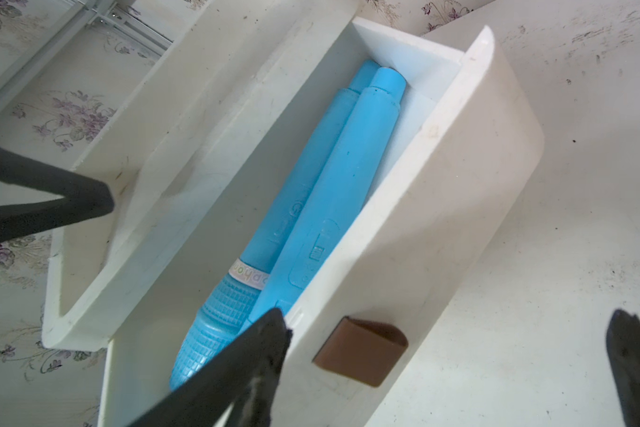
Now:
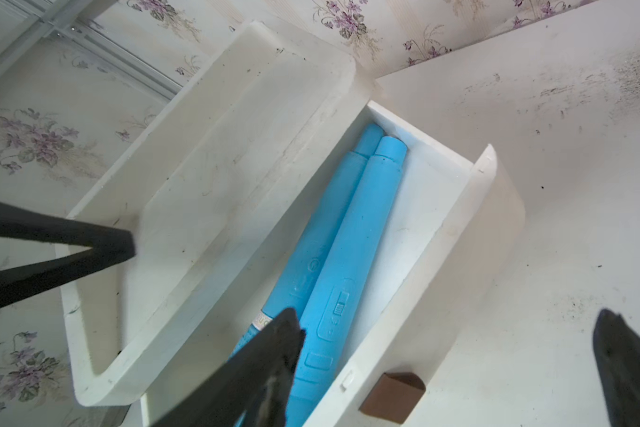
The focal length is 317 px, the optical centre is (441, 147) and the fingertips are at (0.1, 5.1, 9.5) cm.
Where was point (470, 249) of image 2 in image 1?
[461, 165]
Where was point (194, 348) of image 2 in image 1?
[166, 294]
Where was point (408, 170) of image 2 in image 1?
[408, 107]
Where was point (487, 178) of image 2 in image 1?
[479, 66]
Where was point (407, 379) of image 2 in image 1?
[382, 330]
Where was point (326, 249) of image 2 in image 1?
[309, 190]
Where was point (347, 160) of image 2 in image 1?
[339, 97]
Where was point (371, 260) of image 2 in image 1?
[361, 203]
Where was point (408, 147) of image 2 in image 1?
[408, 81]
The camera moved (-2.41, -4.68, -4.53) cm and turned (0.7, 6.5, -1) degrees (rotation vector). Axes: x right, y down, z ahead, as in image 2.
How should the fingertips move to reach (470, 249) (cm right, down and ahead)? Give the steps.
Same point in image 1: (461, 165)
Lens distortion: small, but non-square pixels can throw off triangulation
Estimated depth ≈ 18.7 cm
Right of the camera ≈ 1.7 cm
Down from the camera ≈ 5.6 cm
From the fingertips = (right, down, depth) - fingertips = (1.7, 5.6, 18.7) - (0.1, 5.1, 9.5) = (1.6, 0.5, 9.2) cm
Would the fingertips close on that exact spot? no
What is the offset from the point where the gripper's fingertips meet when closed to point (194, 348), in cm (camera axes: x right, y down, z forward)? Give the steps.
Same point in image 1: (166, 294)
Lens distortion: small
Corrected for the turn = (166, 294) rotated by (-0.7, -6.5, 1) degrees = (91, 311)
Shift in x = 91 - 194 = -103 px
Pixels from centre = 91 - 441 = -350 px
Depth = (focal length × move right - pixels from centre × move ahead) / shift = (317 × (-2.41) - (-350) × (-4.53)) / (-103) = (-763.97 - 1585.5) / (-103) = -2349.47 / (-103) = 22.8 cm
Right of the camera ≈ -17.9 cm
Down from the camera ≈ 13.5 cm
From the fingertips = (right, down, depth) - fingertips = (-17.9, 13.5, 22.8) - (0.1, 5.1, 9.5) = (-18.0, 8.4, 13.3) cm
Would the fingertips close on that exact spot? no
